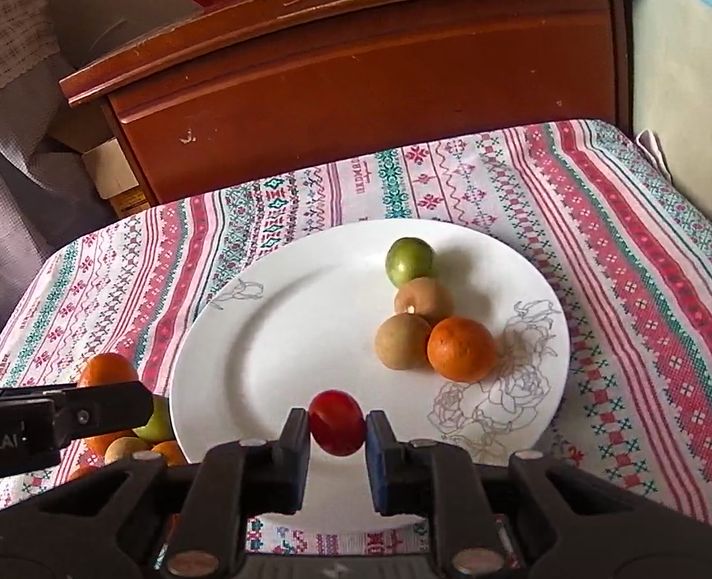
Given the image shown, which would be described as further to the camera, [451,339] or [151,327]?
[151,327]

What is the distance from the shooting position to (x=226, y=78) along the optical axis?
1.171ft

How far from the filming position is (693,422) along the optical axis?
0.172 meters

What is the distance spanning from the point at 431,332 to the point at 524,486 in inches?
5.90

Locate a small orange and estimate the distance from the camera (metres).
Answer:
(461, 348), 0.204 metres

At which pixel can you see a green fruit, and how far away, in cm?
(409, 261), 25.8 cm

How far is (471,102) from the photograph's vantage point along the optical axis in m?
0.364

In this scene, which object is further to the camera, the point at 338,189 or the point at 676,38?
the point at 338,189

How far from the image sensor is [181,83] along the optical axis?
1.175 feet

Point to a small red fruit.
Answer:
[337,423]

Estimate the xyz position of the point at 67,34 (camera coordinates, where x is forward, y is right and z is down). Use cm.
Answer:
(66.0, -50.3, -46.0)

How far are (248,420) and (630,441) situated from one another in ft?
0.585

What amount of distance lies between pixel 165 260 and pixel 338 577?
0.364m

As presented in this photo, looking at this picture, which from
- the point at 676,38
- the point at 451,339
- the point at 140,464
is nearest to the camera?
the point at 140,464

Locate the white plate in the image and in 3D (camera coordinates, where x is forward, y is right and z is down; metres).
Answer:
(275, 363), at (0.255, -0.043, 0.040)

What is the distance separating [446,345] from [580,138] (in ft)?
0.841

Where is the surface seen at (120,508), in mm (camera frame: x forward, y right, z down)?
(65, -37, 35)

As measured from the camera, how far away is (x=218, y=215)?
395 mm

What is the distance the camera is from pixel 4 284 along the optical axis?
21.18 inches

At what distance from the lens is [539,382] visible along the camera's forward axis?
0.657 feet

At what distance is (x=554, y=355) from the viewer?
20.7cm
